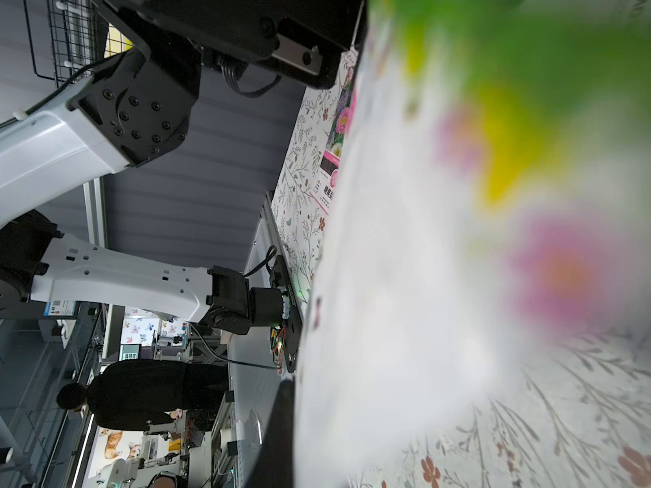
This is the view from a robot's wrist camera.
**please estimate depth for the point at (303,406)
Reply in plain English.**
Looking through the camera, the point at (303,406) is about 3.1 in away.

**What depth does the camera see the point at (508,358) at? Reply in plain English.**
The point at (508,358) has a depth from the camera of 7.0 in.

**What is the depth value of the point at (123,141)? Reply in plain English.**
The photo places the point at (123,141) at a depth of 7.2 in.

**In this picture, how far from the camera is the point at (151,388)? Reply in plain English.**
The distance between the lens and the point at (151,388) is 73.2 in.

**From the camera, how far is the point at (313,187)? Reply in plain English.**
The point at (313,187) sits 17.2 in from the camera.

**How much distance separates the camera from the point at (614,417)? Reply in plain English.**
The estimated depth of the point at (614,417) from the camera is 5.4 in.

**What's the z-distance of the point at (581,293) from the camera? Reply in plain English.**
The point at (581,293) appears at a camera distance of 5.9 in.

